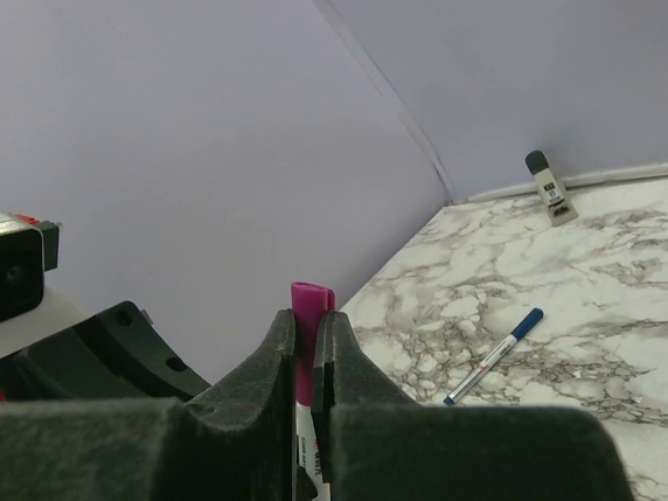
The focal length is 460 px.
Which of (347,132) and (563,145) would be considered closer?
(563,145)

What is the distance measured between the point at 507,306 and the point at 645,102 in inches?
11.79

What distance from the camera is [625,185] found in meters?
0.59

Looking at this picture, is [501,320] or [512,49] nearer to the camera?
[501,320]

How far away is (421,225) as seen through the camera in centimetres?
91.8

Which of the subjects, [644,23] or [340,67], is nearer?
[644,23]

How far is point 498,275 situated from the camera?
0.59m

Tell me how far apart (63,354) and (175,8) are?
2.263 feet

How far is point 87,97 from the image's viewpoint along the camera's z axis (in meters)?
0.66

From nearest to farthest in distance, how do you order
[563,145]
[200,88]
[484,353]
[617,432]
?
1. [617,432]
2. [484,353]
3. [563,145]
4. [200,88]

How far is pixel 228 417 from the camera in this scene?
68 millimetres

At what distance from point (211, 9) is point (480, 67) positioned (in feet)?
1.41

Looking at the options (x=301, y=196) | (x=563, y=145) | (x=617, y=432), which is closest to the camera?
(x=617, y=432)

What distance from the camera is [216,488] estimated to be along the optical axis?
40 mm

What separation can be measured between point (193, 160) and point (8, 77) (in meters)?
0.26

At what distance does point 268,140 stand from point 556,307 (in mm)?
518

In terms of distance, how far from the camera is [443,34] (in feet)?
2.30

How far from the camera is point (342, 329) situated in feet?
0.40

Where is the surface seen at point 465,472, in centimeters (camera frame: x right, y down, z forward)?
(0.9, 1.5, 3.1)

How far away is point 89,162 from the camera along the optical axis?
661 millimetres

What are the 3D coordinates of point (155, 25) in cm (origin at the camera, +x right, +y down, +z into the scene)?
(-27.0, -34.1, 70.0)

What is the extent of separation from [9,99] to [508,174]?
29.92 inches

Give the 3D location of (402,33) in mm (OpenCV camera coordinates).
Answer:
(112, -355, 760)
